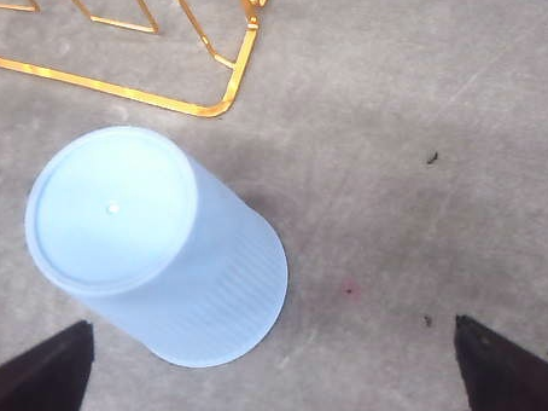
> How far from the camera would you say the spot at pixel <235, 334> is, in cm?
23.6cm
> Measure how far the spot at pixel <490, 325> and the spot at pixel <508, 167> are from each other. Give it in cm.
7.7cm
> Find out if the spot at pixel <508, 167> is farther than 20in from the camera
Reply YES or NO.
NO
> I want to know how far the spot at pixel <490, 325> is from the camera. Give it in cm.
24.3cm
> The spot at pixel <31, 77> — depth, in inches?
13.0in
